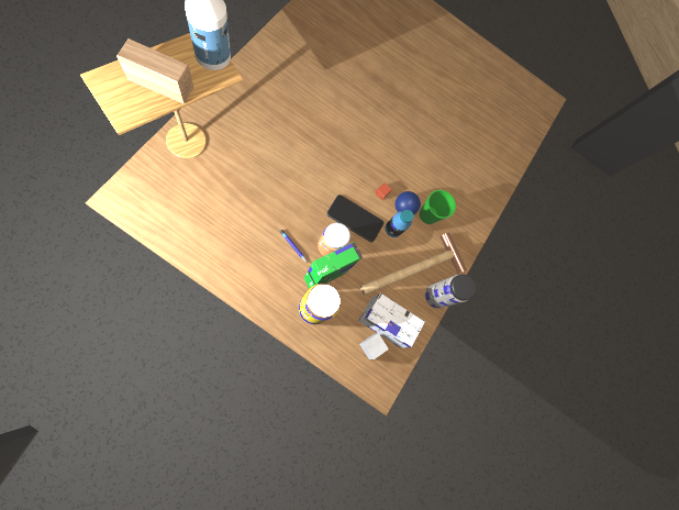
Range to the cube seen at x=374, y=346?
Approx. 920 millimeters
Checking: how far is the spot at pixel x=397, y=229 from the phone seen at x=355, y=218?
Approx. 115 millimeters
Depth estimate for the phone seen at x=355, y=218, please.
Approx. 1028 millimeters
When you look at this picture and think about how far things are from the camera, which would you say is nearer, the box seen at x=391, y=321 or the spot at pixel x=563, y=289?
The box seen at x=391, y=321
